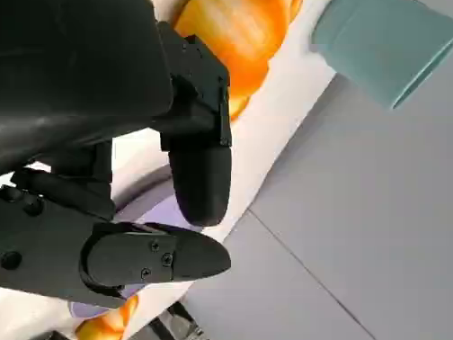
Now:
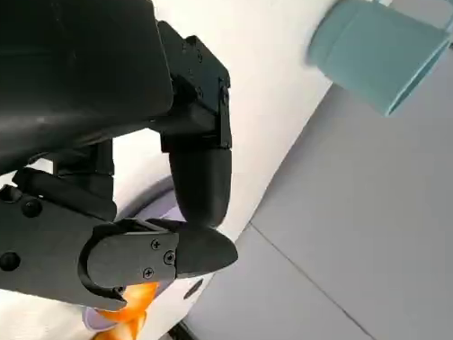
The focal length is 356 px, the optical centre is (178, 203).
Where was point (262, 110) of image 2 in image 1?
[263, 99]
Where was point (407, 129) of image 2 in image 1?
[411, 122]
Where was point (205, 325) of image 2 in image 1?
[200, 308]
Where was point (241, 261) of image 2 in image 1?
[238, 248]
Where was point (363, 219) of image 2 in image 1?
[361, 212]
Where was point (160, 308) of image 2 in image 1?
[154, 291]
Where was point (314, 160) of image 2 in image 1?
[315, 150]
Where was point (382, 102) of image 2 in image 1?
[385, 96]
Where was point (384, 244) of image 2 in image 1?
[381, 237]
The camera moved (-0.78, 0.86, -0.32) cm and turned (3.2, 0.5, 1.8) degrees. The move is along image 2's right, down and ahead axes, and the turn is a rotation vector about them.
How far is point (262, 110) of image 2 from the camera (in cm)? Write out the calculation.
Match in image 1: (263, 99)
Lens distortion: small
With the camera's turn undone = (263, 99) rotated by (-3.2, -0.5, -1.8) degrees = (256, 118)
Parallax in y = 118 - 110 = 8 px, too small to triangulate
Depth by eye ≈ 35.9 cm
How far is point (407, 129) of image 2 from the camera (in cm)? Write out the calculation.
Match in image 1: (411, 122)
Lens distortion: too large to triangulate
Depth by eye ≈ 41.5 cm
